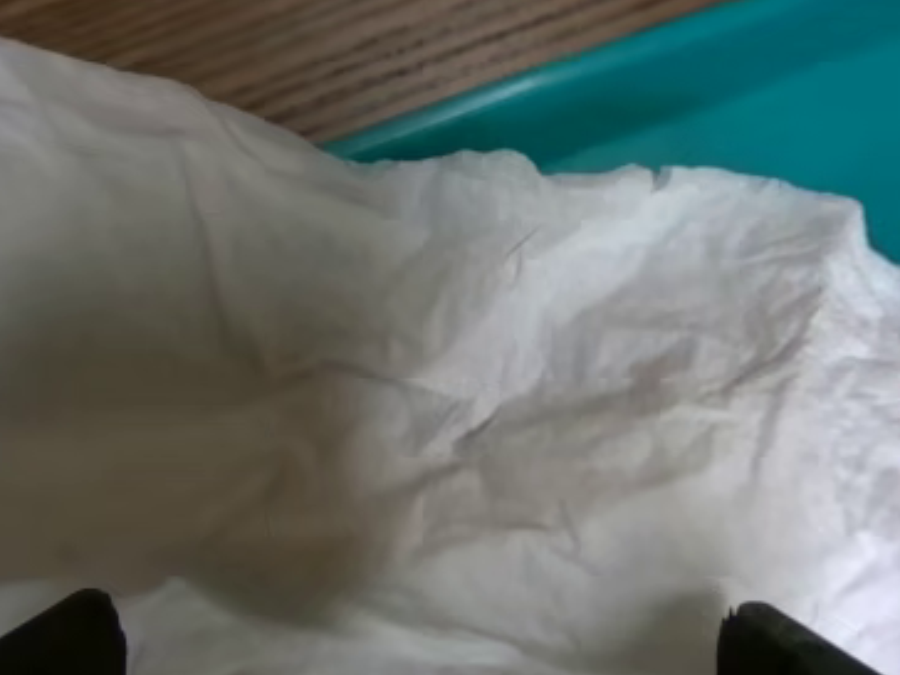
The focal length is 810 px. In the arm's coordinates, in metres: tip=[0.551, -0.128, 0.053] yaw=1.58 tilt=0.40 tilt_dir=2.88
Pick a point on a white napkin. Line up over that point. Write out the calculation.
White napkin: pixel (448, 414)
Going straight down, the gripper lands at: (404, 578)
Error right in the picture ≈ 0.007 m
Error up in the picture ≈ 0.023 m
Picture right, in the arm's axes = (cos(yaw), sin(yaw)) = (cos(1.58), sin(1.58)) = (-0.009, 1.000)
Picture up, in the arm's axes = (-sin(yaw), cos(yaw)) = (-1.000, -0.009)
Move = error right × picture right + error up × picture up = 0.007 × (-0.009, 1.000) + 0.023 × (-1.000, -0.009) = (-0.023, 0.007) m
Goal = tip + move = (0.551, -0.128) + (-0.023, 0.007) = (0.528, -0.121) m
Distance to move = √((-0.023)² + 0.007²) = 0.024 m
Lined up already (within 0.02 m)? 0.024 ≥ 0.02, so no
